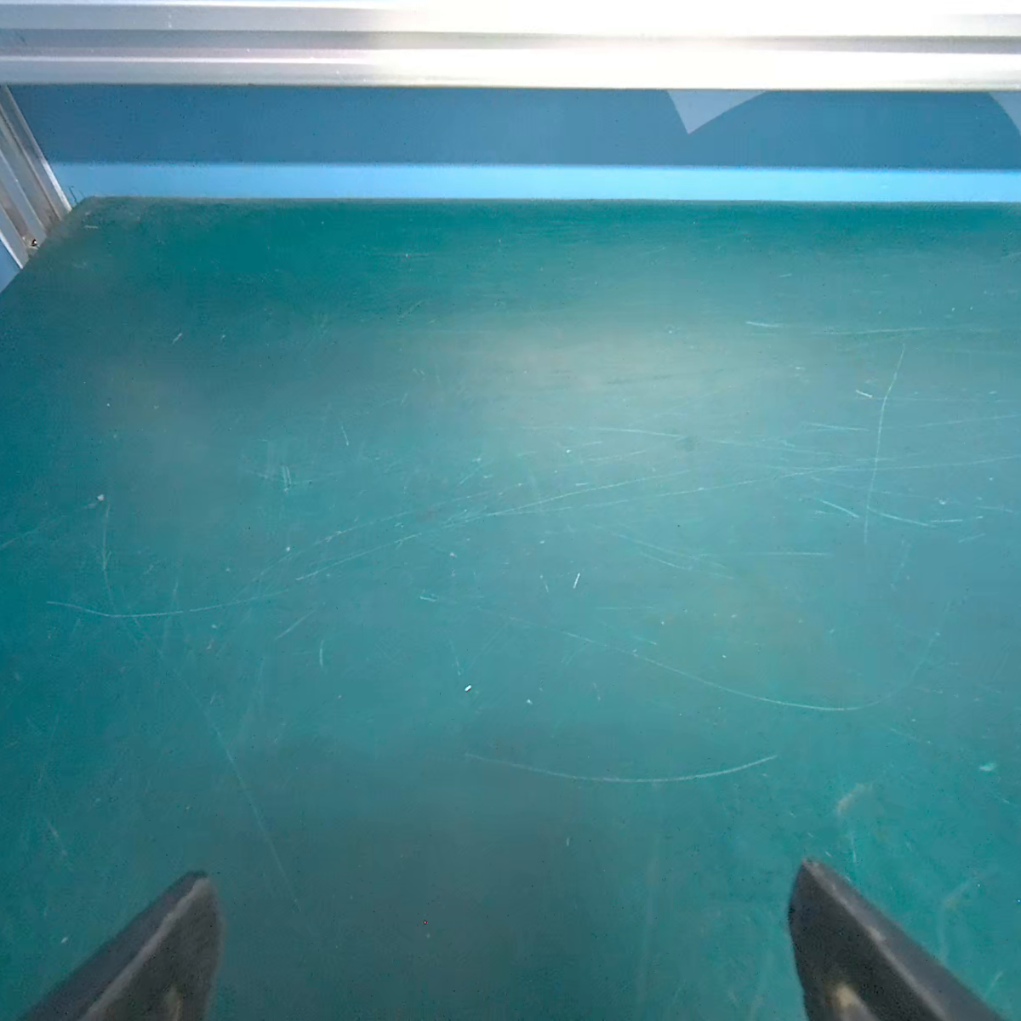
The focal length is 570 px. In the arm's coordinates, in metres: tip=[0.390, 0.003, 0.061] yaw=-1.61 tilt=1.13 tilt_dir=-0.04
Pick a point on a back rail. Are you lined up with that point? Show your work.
Back rail: pixel (576, 53)
Going straight down, the gripper lands at: (499, 898)
Gap right in the picture ~ 0.037 m
Gap up in the picture ~ 0.335 m
Picture right, in the arm's axes = (cos(yaw), sin(yaw)) = (cos(-1.61), sin(-1.61)) = (-0.039, -0.999)
Picture up, in the arm's axes = (-sin(yaw), cos(yaw)) = (0.999, -0.039)
Move = gap right * picture right + gap up * picture up = 0.037 * (-0.039, -0.999) + 0.335 * (0.999, -0.039) = (0.333, -0.050) m
Target = tip + move = (0.390, 0.003) + (0.333, -0.050) = (0.723, -0.047) m
Length of the move = sqrt(0.333**2 + (-0.050)**2) = 0.337 m
Lined up (within 0.02 m)? 0.337 >= 0.02, so no
